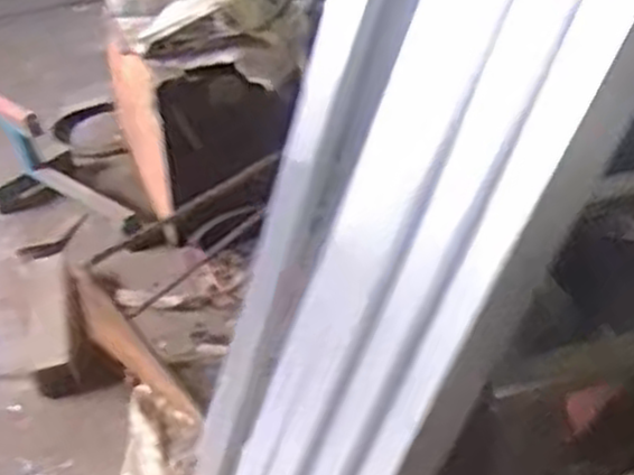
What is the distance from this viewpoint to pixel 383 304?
3.400 feet

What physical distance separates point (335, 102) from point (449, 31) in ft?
0.87

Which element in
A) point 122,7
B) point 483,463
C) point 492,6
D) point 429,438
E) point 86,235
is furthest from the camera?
point 86,235

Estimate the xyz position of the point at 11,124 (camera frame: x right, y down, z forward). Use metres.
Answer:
(-0.707, -0.261, 2.184)

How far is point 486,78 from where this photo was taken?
90.6 centimetres

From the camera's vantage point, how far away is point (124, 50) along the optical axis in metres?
1.79

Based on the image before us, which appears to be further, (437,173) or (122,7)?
(122,7)

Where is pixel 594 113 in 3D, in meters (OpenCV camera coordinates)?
(0.251, -0.113, 0.781)

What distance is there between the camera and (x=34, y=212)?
220.5cm

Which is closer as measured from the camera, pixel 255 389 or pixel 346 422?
pixel 346 422

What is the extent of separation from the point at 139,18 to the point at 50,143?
1.811 feet

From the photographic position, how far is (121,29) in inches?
71.73

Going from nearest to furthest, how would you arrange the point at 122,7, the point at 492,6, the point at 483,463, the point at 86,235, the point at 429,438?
1. the point at 492,6
2. the point at 429,438
3. the point at 483,463
4. the point at 122,7
5. the point at 86,235

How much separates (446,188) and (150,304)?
1109 millimetres

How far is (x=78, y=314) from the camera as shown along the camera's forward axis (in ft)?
6.13

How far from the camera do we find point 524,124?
856 millimetres

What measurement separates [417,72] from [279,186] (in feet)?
1.04

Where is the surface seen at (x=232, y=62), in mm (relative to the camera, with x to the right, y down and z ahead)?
(-155, -330, 1712)

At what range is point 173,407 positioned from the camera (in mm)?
1764

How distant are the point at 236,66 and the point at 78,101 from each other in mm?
1018

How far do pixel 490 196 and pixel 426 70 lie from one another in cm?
17.9

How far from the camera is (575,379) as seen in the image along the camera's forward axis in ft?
3.17

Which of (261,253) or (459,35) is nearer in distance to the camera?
(459,35)
